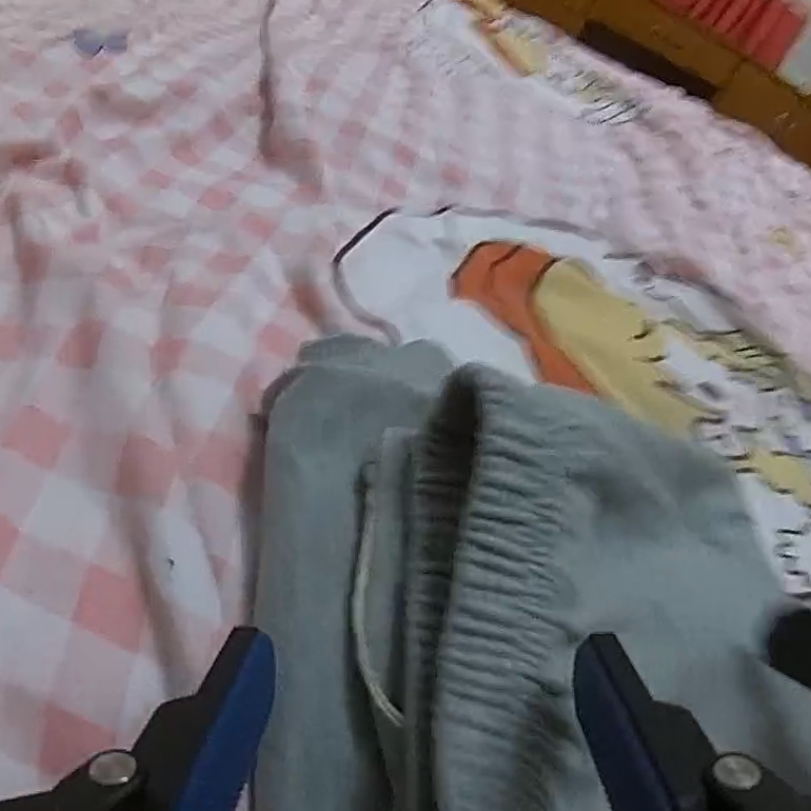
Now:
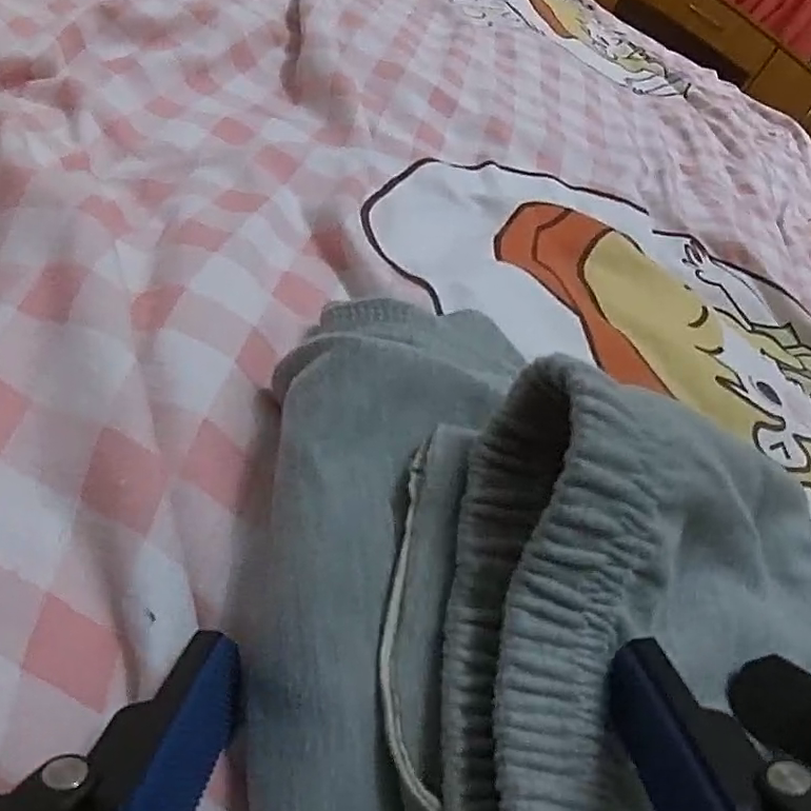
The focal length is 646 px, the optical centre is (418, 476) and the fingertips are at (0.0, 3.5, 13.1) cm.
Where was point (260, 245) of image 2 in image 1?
[246, 300]
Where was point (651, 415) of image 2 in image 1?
[557, 405]
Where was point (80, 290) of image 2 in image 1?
[102, 340]
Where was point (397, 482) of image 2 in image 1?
[357, 471]
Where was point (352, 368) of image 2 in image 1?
[318, 386]
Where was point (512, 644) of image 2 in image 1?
[459, 593]
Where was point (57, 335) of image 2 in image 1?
[87, 377]
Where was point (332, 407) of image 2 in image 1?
[304, 416]
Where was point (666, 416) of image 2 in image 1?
[575, 407]
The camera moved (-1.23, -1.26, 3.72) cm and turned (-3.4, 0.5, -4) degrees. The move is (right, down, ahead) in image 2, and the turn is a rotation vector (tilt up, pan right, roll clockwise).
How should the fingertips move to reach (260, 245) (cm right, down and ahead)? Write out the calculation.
Match in image 1: (246, 300)
Lens distortion: too large to triangulate
Depth by eye ~ 18.8 cm
Right of the camera ~ -4.9 cm
Down from the camera ~ -7.2 cm
From the fingertips = (right, down, depth) - fingertips = (-4.9, -7.2, 18.8) - (0.0, 3.5, 13.1) = (-4.9, -10.7, 5.7) cm
Is that point where the fingertips would close? no
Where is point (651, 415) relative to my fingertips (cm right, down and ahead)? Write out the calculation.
Match in image 1: (557, 405)
Lens distortion: too large to triangulate
Depth by eye ~ 11.8 cm
Right of the camera ~ 4.5 cm
Down from the camera ~ -1.2 cm
From the fingertips = (right, down, depth) - fingertips = (4.5, -1.2, 11.8) - (0.0, 3.5, 13.1) = (4.5, -4.7, -1.3) cm
Is that point where the fingertips would close? no
